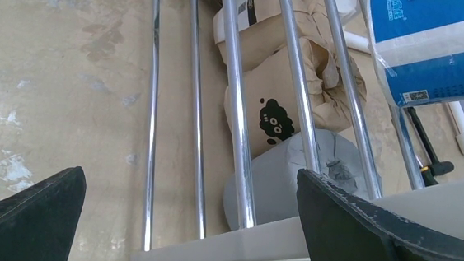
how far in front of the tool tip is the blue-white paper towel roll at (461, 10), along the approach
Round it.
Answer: 5 inches.
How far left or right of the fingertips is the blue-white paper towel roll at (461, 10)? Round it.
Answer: 7 inches to the right.
